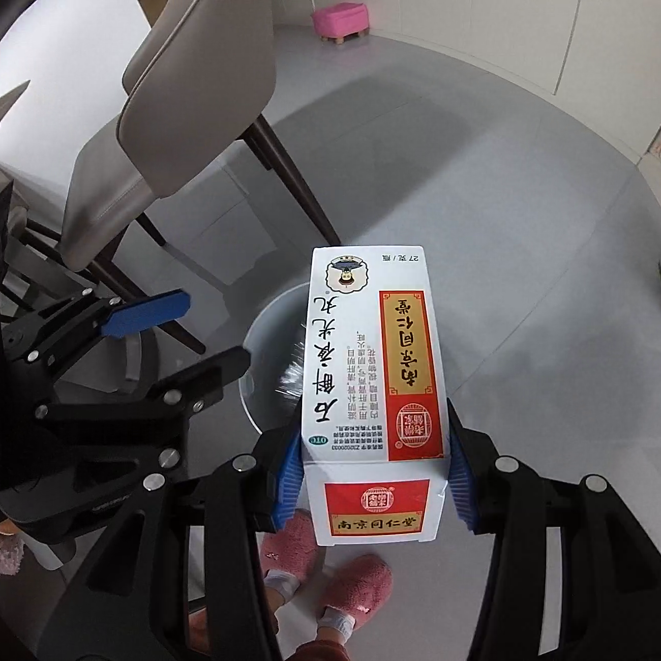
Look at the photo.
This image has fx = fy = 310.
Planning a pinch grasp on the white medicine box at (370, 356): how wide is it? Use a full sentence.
The real-world width of the white medicine box at (370, 356) is close to 1.8 in.
